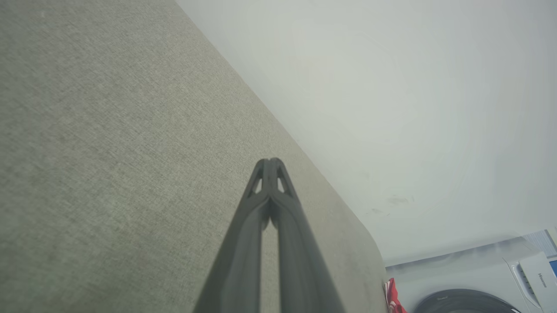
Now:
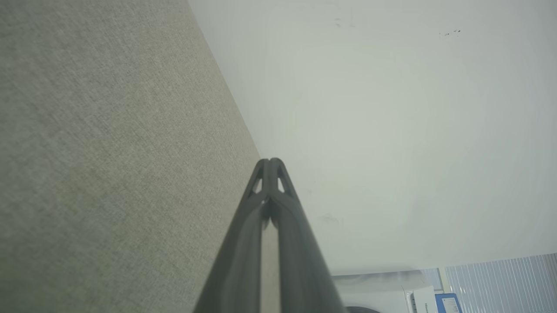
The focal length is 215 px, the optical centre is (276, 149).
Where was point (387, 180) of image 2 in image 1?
[452, 142]
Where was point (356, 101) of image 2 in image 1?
[390, 66]
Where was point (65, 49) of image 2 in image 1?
[107, 98]
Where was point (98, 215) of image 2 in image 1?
[163, 227]
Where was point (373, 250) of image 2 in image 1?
[457, 224]
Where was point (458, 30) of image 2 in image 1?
out of view
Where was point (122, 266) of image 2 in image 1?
[193, 268]
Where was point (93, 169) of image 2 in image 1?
[151, 189]
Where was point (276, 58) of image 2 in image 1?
[293, 52]
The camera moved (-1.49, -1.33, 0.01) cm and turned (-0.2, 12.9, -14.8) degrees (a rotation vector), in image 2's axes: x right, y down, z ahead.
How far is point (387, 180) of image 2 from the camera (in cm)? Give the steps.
In image 1: (452, 142)
Lens distortion: small
With the camera's turn undone = (452, 142) rotated by (0.2, -12.9, 14.8) degrees = (380, 176)
Disparity in x = 380 - 387 = -7 px, too small to triangulate
Depth by eye: about 77.2 cm
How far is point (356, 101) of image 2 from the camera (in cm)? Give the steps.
In image 1: (390, 66)
Lens distortion: small
With the camera's turn undone = (390, 66) rotated by (0.2, -12.9, 14.8) degrees = (350, 96)
Disparity in x = 350 - 356 = -6 px, too small to triangulate
Depth by eye: about 60.5 cm
